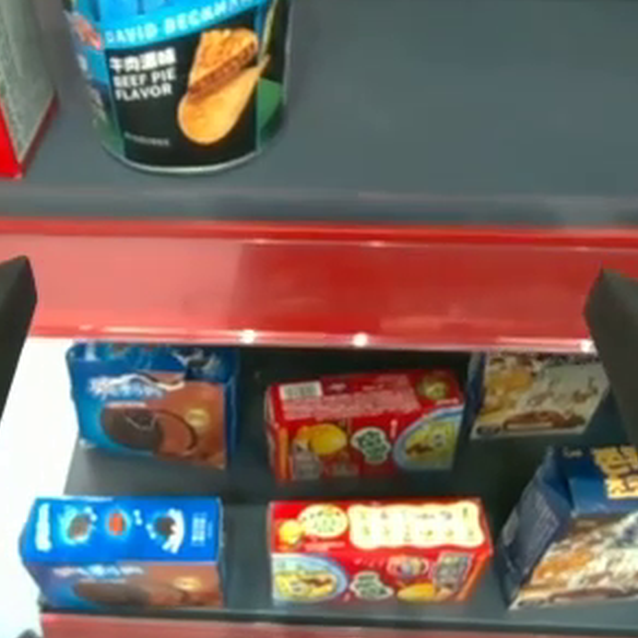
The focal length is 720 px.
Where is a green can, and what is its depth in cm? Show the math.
Location: (184, 49)
Opposite edges: (75, 50), (287, 50)
Apparent size = 287 - 75 = 212 px
Actual size ≈ 6.1 cm
Distance from the camera = focal length * actual size / apparent size = 720 * 6.1 / 212 = 20.7 cm
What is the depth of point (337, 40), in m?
0.275
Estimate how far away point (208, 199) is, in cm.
21.8
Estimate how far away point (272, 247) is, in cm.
21.5
